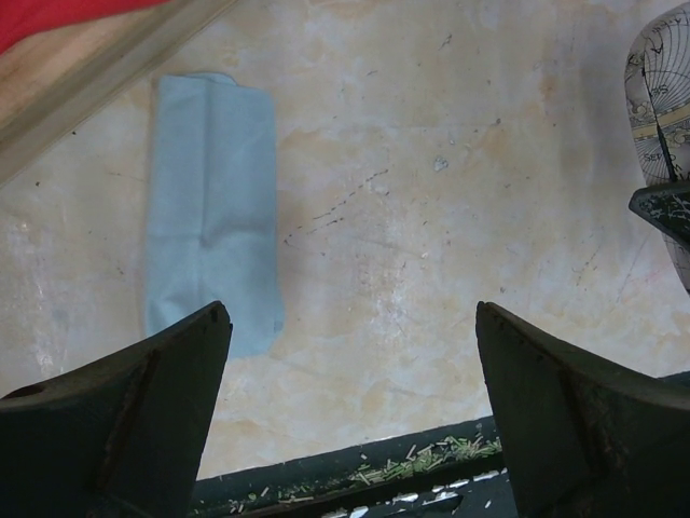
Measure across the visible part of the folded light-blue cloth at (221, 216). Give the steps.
Physical size ≈ 6.0 cm
Opposite edges: (147, 216), (275, 216)
Apparent size = 275 - 147 = 128 px
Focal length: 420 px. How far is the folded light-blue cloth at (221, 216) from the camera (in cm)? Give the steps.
Distance from the camera = focal length × physical size / apparent size = 420 × 6.0 / 128 = 19.7 cm
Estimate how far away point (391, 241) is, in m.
0.237
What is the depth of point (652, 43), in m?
0.185
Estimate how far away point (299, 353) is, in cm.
23.2
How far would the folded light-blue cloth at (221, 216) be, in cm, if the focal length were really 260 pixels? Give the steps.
Distance from the camera = focal length × physical size / apparent size = 260 × 6.0 / 128 = 12.2 cm
